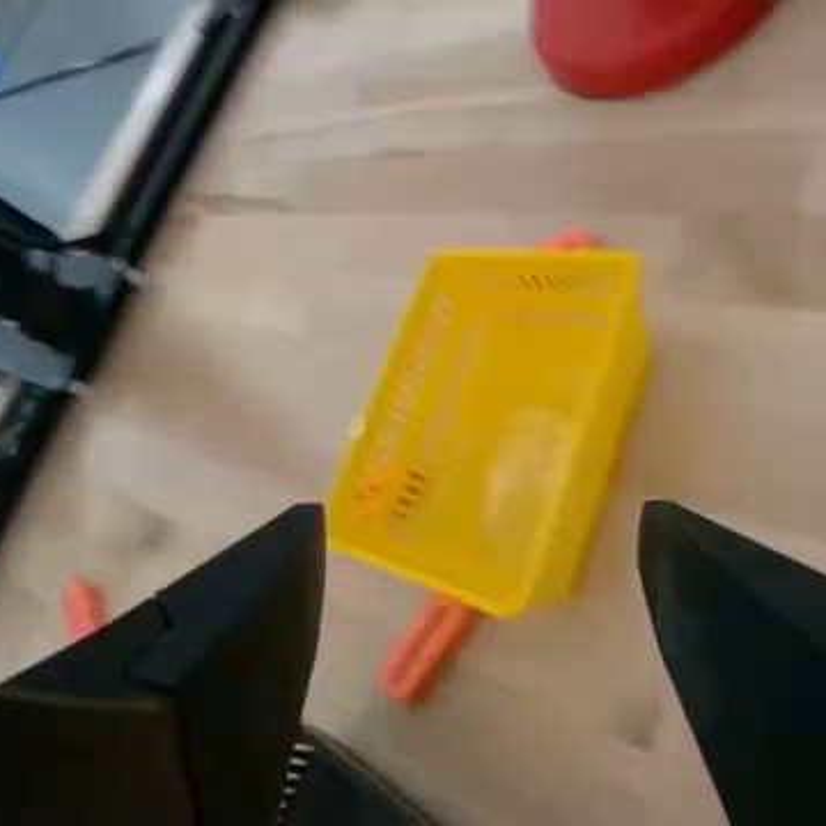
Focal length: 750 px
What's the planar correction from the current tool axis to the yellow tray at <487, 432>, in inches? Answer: 0.9 in right, 3.4 in down
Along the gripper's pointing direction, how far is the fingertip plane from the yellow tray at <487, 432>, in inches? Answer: around 9.9 in
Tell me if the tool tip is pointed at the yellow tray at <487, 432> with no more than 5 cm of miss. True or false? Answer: false
